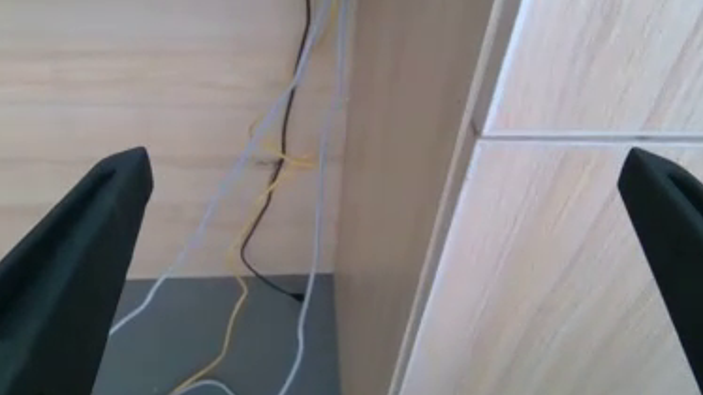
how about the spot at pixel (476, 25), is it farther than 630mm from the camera no
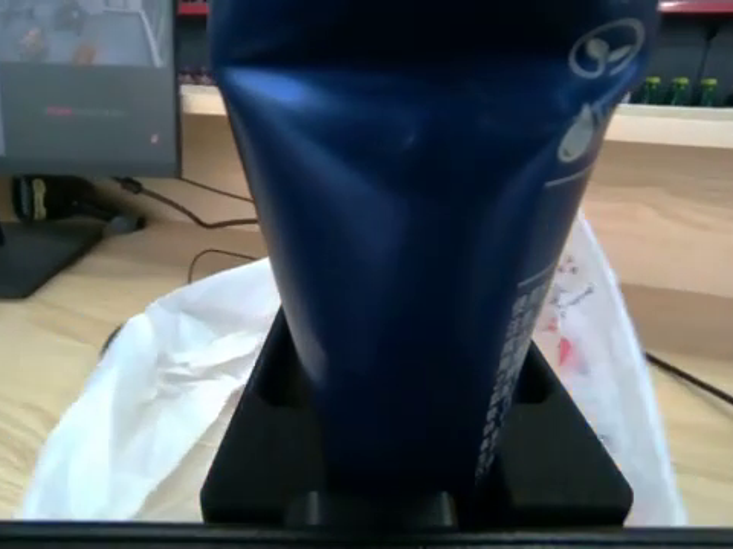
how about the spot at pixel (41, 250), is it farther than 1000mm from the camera no
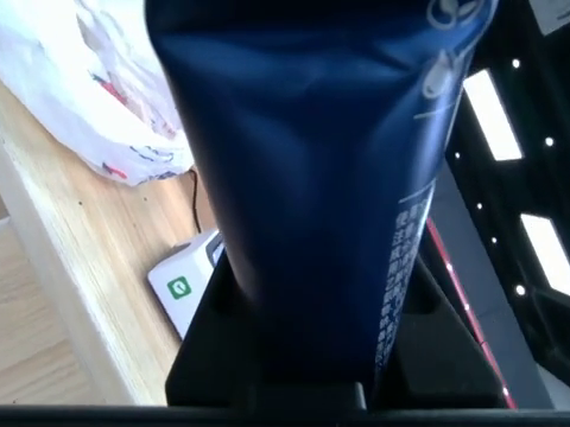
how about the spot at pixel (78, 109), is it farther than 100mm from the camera yes
